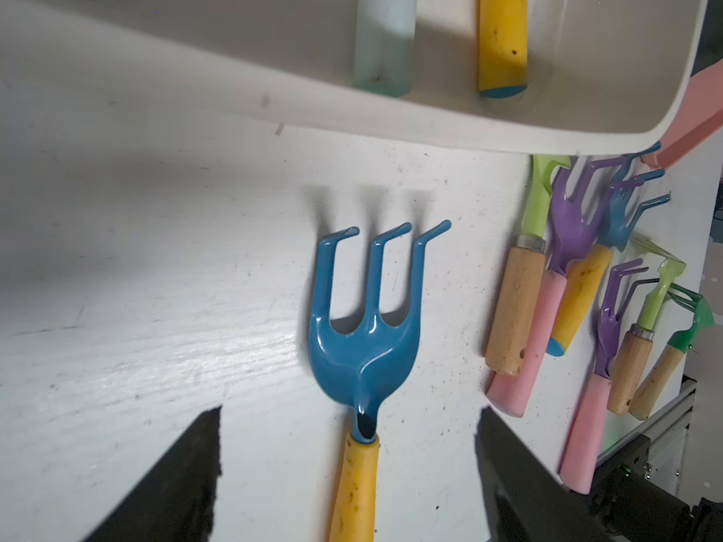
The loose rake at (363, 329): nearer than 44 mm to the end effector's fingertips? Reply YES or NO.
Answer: NO
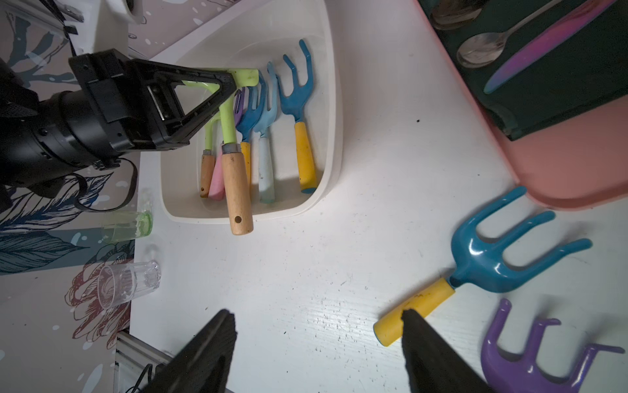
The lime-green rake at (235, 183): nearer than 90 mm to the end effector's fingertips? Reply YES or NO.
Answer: NO
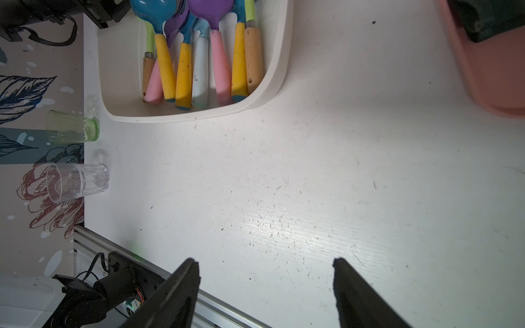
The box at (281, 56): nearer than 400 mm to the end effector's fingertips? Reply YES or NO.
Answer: YES
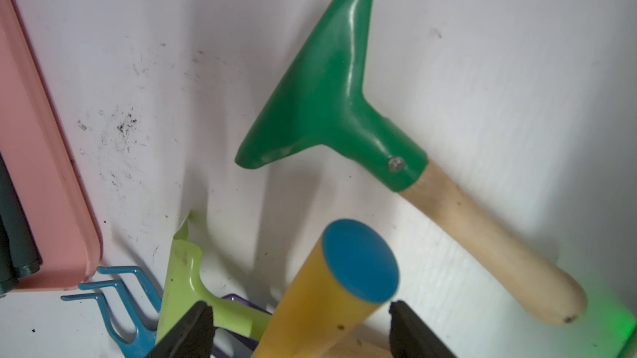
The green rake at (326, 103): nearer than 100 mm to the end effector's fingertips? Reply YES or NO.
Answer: YES
